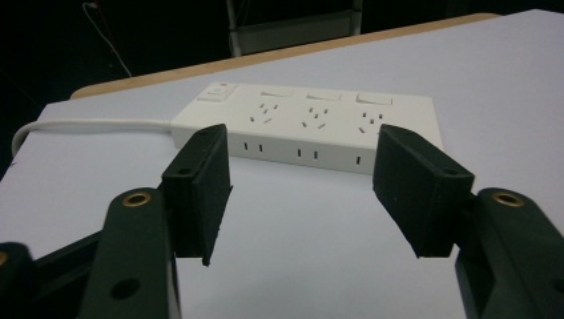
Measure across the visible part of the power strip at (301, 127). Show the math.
True span ≈ 21.0 cm
Edges: (175, 118), (439, 138)
Apparent span = √((439 − 175)² + (138 − 118)²) = 265 px
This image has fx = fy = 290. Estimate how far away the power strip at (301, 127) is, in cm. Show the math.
Distance from the camera = focal length × true span / apparent span = 290 × 21.0 / 265 = 23.0 cm
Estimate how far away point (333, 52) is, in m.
0.433
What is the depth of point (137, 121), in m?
0.279
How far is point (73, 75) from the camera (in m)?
1.575
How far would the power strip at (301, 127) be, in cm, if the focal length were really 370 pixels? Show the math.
Distance from the camera = focal length × true span / apparent span = 370 × 21.0 / 265 = 29.3 cm
